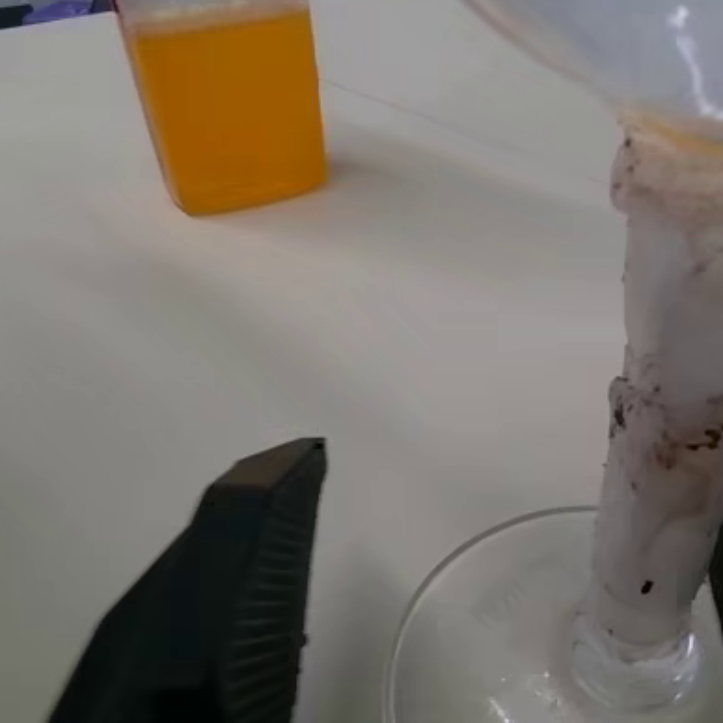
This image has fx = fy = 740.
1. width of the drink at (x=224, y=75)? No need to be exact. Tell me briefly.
About 6 cm, judging by the image.
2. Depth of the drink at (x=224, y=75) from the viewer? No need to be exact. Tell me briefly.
Depth: 23 cm.
